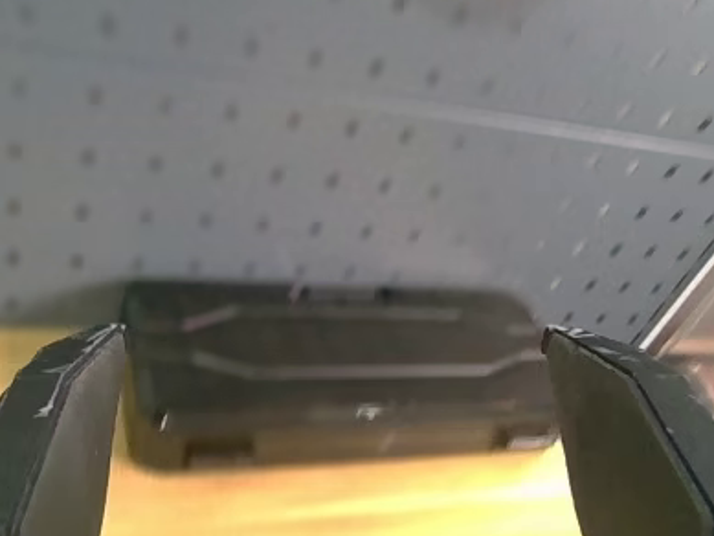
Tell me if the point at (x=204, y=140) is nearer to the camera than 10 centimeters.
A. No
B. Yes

A. No

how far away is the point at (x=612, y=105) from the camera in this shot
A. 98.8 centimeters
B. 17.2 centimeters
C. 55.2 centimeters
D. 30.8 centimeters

D. 30.8 centimeters

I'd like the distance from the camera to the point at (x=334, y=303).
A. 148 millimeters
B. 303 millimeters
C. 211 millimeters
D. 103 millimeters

B. 303 millimeters

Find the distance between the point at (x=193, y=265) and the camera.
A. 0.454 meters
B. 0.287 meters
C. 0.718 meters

B. 0.287 meters

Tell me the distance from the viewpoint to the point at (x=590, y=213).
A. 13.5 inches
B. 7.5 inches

A. 13.5 inches

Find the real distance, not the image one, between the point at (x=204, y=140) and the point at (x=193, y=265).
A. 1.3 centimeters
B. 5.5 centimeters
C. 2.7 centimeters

B. 5.5 centimeters

